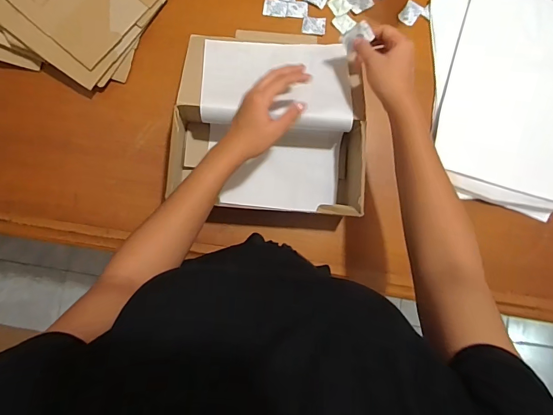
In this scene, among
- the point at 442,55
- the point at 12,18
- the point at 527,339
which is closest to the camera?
the point at 12,18

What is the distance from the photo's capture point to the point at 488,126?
63.4cm

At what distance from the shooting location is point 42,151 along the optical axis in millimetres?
581

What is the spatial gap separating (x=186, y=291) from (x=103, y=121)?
311 mm

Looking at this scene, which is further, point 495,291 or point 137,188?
point 495,291

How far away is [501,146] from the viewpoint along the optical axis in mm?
634

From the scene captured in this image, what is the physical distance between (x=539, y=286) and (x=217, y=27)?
0.70 metres

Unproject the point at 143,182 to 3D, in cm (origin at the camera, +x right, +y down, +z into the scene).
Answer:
(-22.0, -4.2, 59.9)

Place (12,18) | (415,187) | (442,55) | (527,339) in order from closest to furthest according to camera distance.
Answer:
(415,187) → (12,18) → (442,55) → (527,339)

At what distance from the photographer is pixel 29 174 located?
0.58 m

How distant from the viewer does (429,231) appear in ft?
1.35

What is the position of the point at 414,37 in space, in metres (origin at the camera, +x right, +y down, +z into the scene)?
(0.238, -0.295, 0.643)

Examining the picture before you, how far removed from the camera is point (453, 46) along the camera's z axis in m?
0.63

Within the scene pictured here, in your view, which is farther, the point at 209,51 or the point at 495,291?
the point at 495,291

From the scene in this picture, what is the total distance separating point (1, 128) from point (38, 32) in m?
0.17

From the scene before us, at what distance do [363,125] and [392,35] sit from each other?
0.392 ft

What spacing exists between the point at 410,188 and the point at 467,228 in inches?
2.85

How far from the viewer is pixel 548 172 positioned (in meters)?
0.64

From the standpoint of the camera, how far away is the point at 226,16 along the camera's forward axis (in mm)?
612

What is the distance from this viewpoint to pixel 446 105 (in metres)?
0.63

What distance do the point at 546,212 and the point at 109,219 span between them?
0.72 m

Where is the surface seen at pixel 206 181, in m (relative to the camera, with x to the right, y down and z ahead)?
(-0.084, -0.032, 0.442)
